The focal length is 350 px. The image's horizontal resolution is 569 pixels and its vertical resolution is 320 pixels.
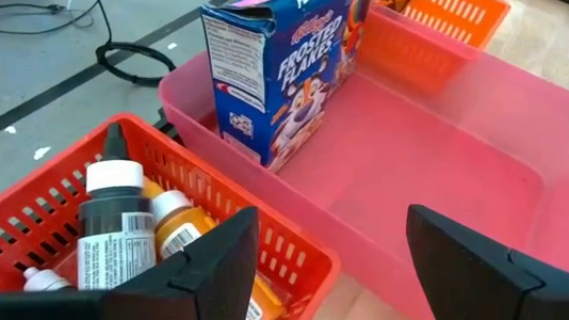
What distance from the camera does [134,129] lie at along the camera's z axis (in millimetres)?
203

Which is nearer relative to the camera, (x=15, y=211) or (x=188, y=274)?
(x=188, y=274)

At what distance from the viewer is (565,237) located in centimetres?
20.3

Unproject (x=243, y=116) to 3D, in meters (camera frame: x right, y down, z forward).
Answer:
(-0.024, -0.025, 0.205)

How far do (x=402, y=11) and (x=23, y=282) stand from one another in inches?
14.64

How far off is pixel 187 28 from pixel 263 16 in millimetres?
1703

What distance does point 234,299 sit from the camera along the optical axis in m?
0.082

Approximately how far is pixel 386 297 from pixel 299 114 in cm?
12.2

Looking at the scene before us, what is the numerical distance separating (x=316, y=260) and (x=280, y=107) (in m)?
0.086

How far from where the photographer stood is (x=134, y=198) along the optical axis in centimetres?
17.7

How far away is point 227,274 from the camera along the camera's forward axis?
0.249ft

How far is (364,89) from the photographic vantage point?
1.021 ft

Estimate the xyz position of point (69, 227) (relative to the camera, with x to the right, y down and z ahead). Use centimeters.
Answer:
(-12.5, 4.0, 20.6)

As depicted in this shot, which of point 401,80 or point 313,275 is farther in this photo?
point 401,80

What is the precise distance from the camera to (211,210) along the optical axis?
0.204 meters

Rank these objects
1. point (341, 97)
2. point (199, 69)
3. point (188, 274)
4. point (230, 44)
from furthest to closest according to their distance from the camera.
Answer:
1. point (341, 97)
2. point (199, 69)
3. point (230, 44)
4. point (188, 274)

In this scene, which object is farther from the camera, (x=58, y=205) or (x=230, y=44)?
(x=58, y=205)

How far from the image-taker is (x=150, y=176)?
226 millimetres

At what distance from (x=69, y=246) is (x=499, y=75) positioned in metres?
0.311

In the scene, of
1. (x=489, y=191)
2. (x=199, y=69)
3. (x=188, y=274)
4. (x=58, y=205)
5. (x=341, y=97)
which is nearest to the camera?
(x=188, y=274)

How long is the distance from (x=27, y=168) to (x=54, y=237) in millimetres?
1230

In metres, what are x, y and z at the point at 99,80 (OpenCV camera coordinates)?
(-0.759, -0.327, 1.440)

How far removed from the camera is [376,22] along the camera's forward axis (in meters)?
0.281
